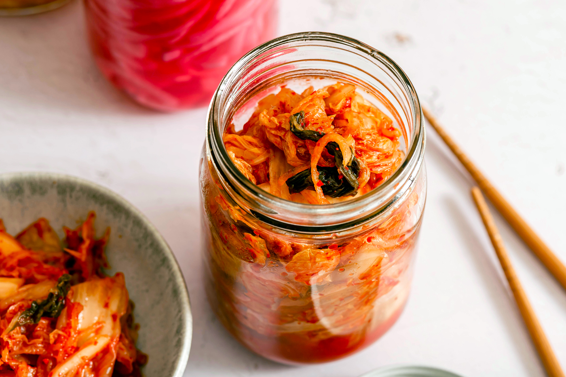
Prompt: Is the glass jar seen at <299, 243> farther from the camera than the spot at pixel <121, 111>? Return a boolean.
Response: False

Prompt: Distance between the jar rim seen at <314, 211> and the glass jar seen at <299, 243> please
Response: 2.5cm.

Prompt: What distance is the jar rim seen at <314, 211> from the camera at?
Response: 31.2cm.

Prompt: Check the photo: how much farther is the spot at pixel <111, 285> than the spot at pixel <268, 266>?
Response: 5.9cm.

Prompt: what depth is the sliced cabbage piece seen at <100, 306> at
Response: 39.1cm.

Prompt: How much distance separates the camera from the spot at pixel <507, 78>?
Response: 52.2cm.

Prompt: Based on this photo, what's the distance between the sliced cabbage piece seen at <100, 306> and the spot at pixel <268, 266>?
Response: 9.5cm.

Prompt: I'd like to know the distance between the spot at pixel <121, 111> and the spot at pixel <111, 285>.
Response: 13.1cm.

